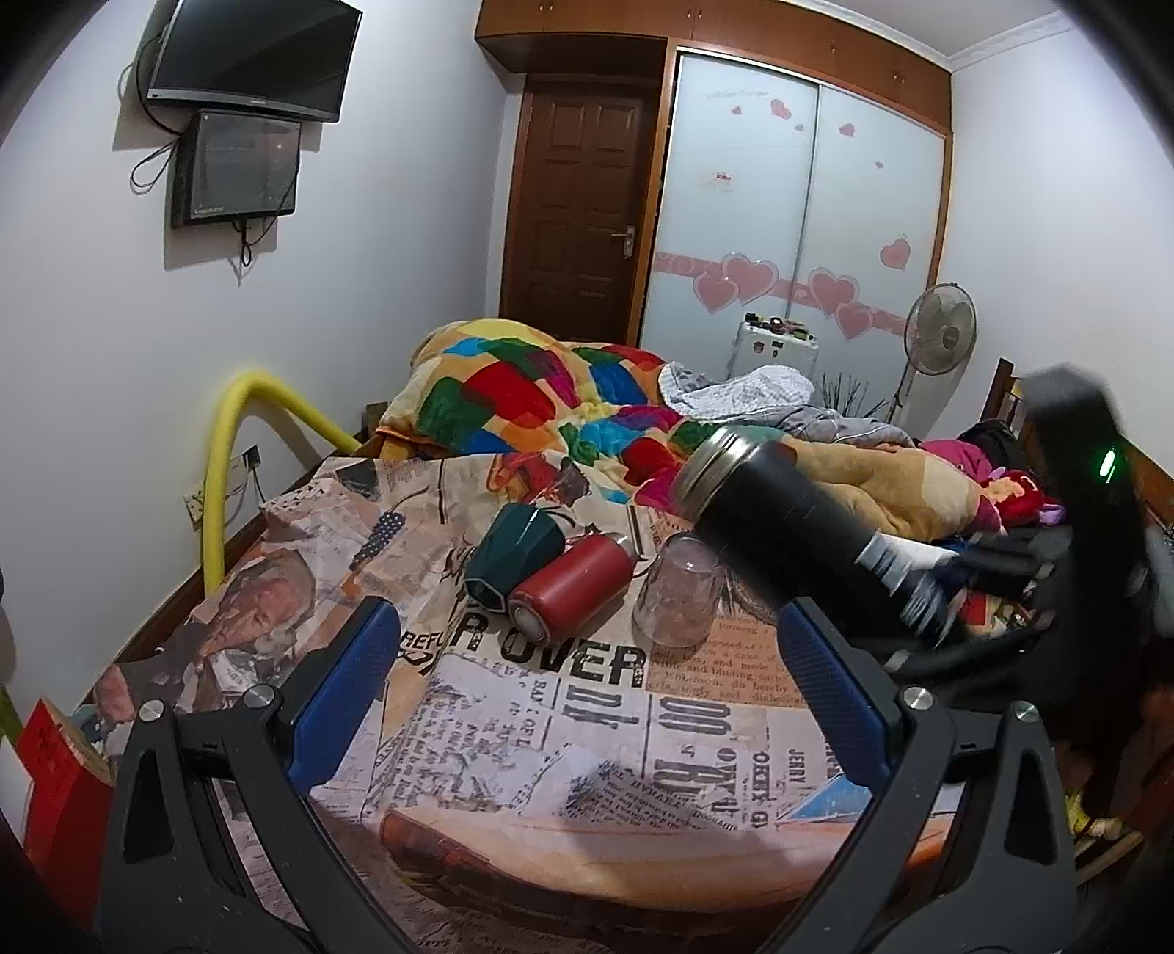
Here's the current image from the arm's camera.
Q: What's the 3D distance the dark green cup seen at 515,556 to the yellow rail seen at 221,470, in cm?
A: 104.2
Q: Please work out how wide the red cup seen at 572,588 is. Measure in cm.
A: 5.8
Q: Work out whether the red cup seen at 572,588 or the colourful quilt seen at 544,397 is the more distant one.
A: colourful quilt
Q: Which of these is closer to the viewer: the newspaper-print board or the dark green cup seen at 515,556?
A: newspaper-print board
